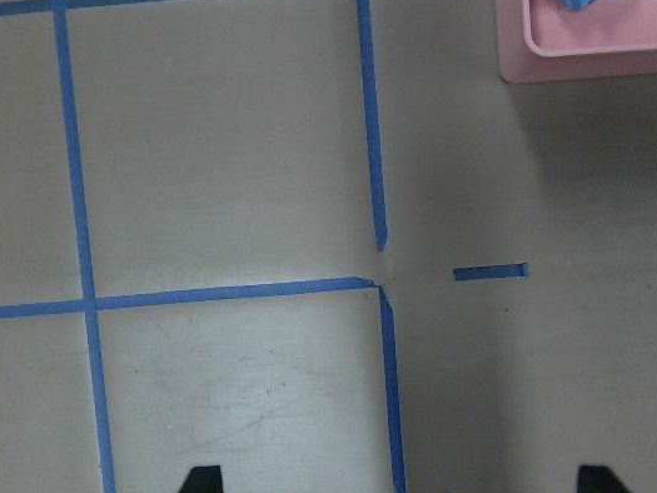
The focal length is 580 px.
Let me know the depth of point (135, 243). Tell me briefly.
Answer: 0.478 m from the camera.
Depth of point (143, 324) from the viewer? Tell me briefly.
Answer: Approximately 0.479 m.
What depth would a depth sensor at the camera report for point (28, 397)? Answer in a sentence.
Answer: Point (28, 397) sits about 0.487 m away.
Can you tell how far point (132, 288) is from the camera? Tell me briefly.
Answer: Around 0.479 m.
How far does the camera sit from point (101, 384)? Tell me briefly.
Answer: About 0.483 m from the camera.
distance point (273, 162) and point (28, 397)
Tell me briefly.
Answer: 0.280 m or so.
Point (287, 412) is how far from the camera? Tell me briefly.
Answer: Roughly 0.474 m.
